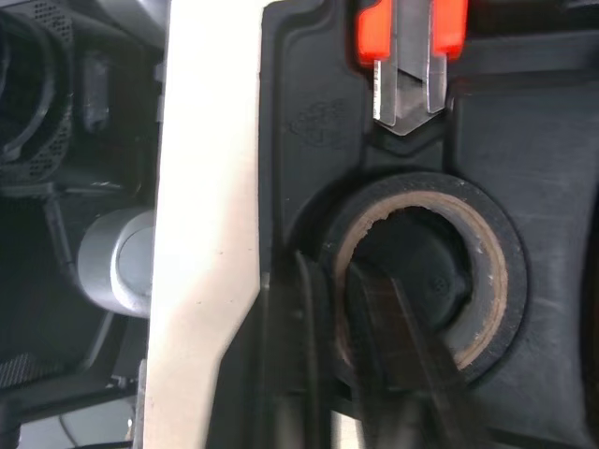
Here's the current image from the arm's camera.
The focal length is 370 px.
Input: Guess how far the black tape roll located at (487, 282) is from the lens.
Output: About 84 mm.
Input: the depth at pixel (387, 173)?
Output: About 98 mm.
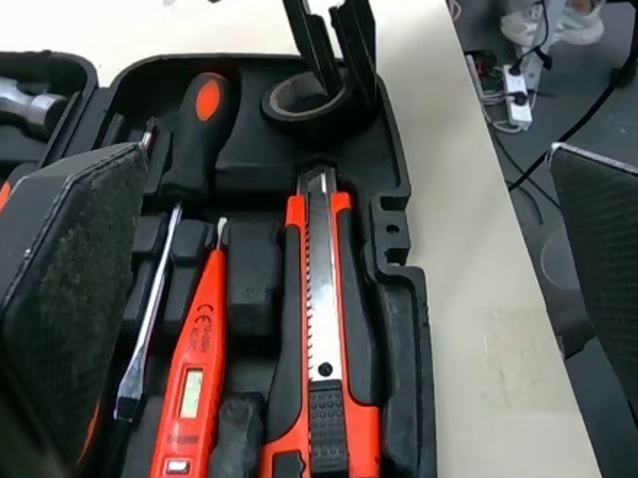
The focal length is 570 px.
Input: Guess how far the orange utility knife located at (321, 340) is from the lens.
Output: About 197 mm.
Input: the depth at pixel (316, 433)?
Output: About 178 mm.
